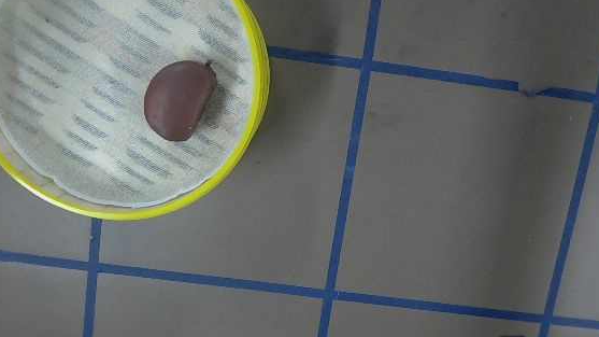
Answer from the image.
I'm about to grab the dark reddish-brown bun. How wide is it?
[a] 46 millimeters
[b] 12 millimeters
[c] 24 millimeters
[a]
How far away from the viewer does the dark reddish-brown bun sit?
[a] 37 millimeters
[b] 174 millimeters
[c] 378 millimeters
[d] 80 millimeters
[c]
